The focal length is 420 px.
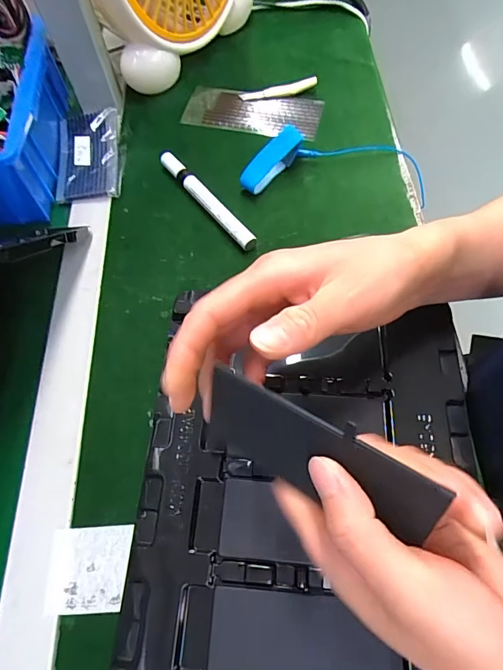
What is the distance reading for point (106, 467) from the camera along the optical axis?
1.008ft

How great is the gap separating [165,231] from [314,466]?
11.57 inches

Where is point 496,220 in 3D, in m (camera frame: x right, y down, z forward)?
(0.165, -0.077, 0.281)

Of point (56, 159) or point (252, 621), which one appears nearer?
point (252, 621)

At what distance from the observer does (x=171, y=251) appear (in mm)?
388

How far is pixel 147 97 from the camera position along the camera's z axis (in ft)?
1.57

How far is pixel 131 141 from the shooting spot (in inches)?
17.66

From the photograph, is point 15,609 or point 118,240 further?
point 118,240

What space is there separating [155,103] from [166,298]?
262 mm

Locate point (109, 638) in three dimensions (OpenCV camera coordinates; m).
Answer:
(-0.089, 0.190, 0.262)

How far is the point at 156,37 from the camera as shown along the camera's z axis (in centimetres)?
43.1

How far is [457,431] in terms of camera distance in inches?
11.40

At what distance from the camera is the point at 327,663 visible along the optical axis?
0.767ft

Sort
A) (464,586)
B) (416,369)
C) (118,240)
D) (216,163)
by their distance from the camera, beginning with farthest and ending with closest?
(216,163), (118,240), (416,369), (464,586)

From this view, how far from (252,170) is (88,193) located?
165 mm

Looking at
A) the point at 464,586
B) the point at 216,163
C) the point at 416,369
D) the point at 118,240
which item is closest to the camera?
the point at 464,586

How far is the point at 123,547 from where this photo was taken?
11.18 inches

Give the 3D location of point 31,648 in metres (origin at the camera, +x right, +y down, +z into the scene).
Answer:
(-0.137, 0.196, 0.261)

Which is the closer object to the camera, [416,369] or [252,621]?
[252,621]

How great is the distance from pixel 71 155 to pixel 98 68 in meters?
0.09

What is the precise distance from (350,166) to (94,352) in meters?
0.30

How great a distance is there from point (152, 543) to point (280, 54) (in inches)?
20.52

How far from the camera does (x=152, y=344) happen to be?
1.142ft
